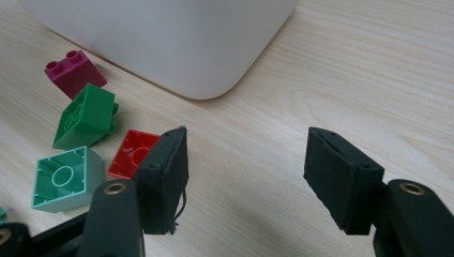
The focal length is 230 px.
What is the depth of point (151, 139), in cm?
15.2
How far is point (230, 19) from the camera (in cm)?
12.8
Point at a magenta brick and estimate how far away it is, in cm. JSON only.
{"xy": [71, 72], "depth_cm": 17.8}
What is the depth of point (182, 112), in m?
0.18
